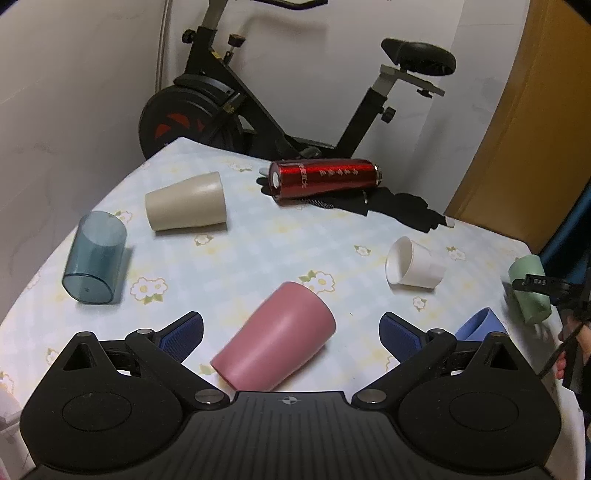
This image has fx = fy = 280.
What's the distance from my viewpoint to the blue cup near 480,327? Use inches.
Roughly 9.9 in.
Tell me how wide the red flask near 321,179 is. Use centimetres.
It's about 5.9 cm across.
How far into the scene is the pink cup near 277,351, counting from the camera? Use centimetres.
It's 21.4 cm away.
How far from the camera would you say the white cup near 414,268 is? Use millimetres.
Roughly 322 mm from the viewpoint.
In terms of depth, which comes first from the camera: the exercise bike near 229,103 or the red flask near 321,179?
The red flask is the nearer one.
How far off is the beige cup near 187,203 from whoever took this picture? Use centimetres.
I'd say 32.6 cm.
